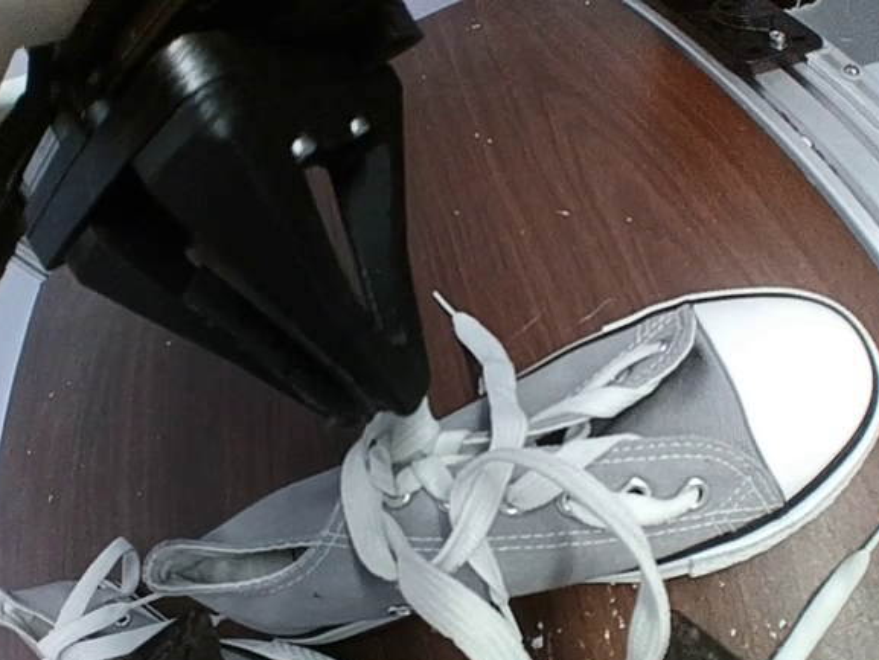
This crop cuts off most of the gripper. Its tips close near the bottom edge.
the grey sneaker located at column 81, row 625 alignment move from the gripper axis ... left by 15 centimetres / down by 7 centimetres
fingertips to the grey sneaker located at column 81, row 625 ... 17 centimetres
